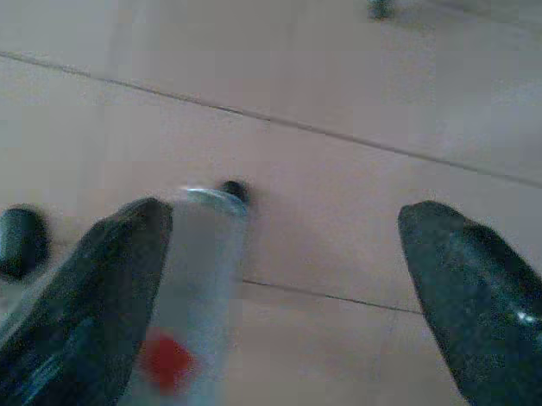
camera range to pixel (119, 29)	60.8cm.
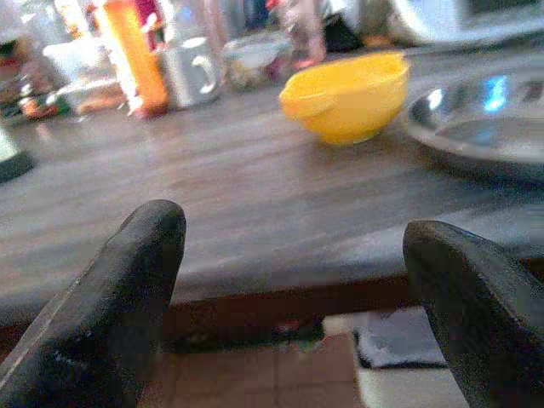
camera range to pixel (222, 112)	48.1cm.
